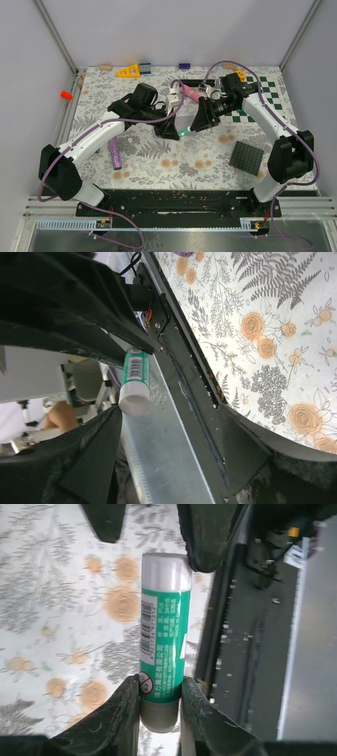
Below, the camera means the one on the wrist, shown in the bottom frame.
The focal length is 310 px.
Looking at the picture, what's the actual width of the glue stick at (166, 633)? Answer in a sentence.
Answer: To fit around the glue stick at (166, 633), the fingers should spread 17 mm.
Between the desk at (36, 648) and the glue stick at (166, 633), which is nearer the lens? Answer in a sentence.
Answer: Of the glue stick at (166, 633) and the desk at (36, 648), the one in front from the camera's view is the glue stick.
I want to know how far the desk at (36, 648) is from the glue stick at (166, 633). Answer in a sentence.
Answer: The straight-line distance between the desk at (36, 648) and the glue stick at (166, 633) is 233 mm.
